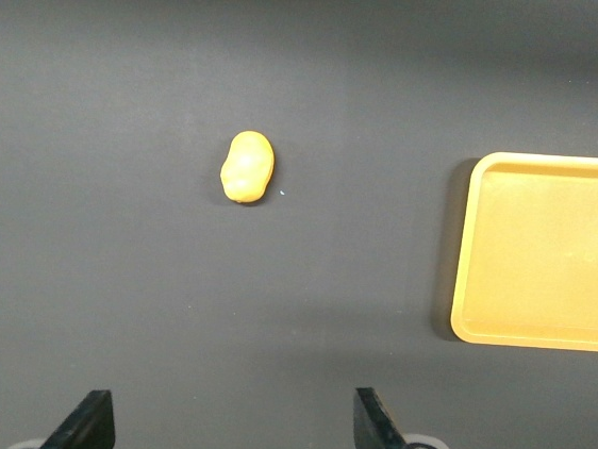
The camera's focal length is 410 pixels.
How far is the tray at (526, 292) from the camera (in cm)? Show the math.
Physical span ~ 26.2 cm
Opposite edges: (523, 346), (535, 155)
Span in pixels = sqrt((535 - 523)**2 + (346 - 155)**2) = 191 px
Distance = focal length * physical span / span in pixels = 410 * 26.2 / 191 = 56.2 cm
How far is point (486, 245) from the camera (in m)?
0.57
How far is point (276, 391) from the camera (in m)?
0.62
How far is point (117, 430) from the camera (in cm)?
64.4
